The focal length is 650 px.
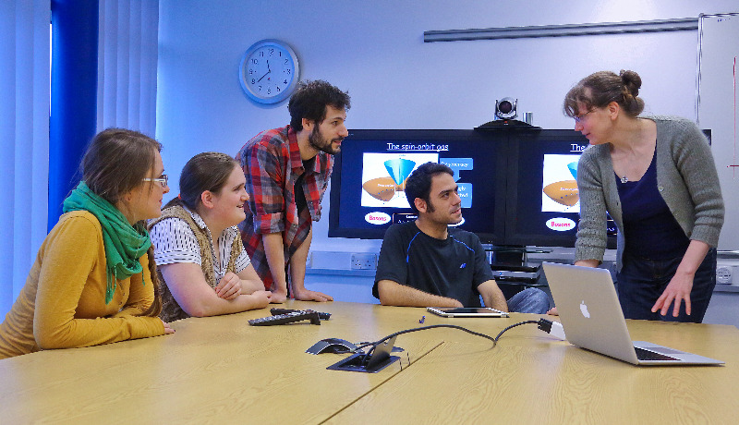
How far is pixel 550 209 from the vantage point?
3.33 meters

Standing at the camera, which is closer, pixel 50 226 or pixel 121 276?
pixel 121 276

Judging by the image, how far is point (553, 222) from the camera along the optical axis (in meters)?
3.33

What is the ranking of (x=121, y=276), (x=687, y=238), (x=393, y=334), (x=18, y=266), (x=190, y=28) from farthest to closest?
1. (x=190, y=28)
2. (x=18, y=266)
3. (x=687, y=238)
4. (x=121, y=276)
5. (x=393, y=334)

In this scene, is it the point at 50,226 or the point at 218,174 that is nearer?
the point at 218,174

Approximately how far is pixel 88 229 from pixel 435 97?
103 inches

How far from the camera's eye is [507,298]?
10.6 ft

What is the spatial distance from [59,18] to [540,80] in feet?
8.47

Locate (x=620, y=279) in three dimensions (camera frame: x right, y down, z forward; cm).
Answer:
(86, 23, 223)

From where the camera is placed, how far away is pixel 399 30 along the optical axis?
149 inches

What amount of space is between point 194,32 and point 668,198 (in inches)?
122

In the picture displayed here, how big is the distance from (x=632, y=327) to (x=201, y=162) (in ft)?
4.56

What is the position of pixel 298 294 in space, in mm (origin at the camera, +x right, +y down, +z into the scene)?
(-263, 304, 2410)

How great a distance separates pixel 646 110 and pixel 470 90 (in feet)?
3.06

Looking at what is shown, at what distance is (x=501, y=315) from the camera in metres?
2.01

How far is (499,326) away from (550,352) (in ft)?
1.24

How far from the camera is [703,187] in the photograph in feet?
6.57

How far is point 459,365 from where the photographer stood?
49.3 inches

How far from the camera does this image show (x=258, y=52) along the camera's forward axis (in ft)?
13.0

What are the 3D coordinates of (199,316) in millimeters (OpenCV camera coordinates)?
(-483, 296, 1846)

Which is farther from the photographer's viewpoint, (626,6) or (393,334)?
(626,6)

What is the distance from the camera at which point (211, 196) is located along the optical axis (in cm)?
206

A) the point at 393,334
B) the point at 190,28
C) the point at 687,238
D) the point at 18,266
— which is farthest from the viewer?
the point at 190,28
